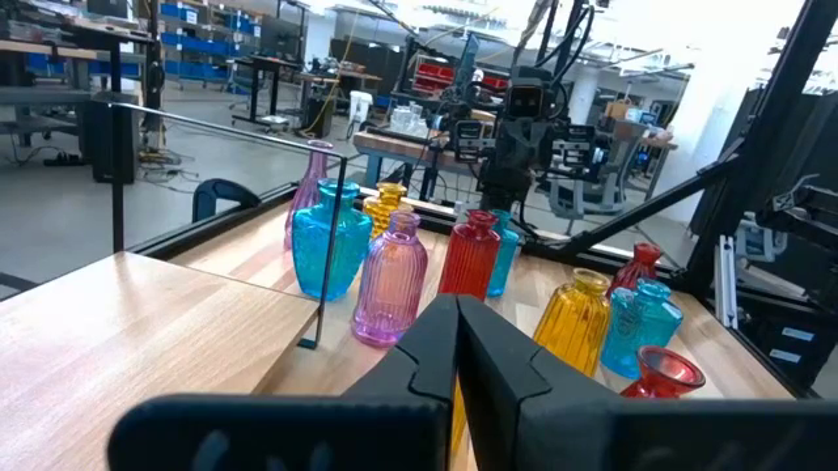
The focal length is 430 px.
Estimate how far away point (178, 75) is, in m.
4.469
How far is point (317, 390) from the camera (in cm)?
33.8
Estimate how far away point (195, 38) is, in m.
4.436
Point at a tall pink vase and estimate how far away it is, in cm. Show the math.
Pixel: (397, 255)
Edges: (378, 345), (406, 212)
Size in pixels = √((406 - 378)² + (345 - 212)²) = 136 px
True size ≈ 13.0 cm
Depth = focal length · true size / size in pixels = 430 · 13.0 / 136 = 41.1 cm
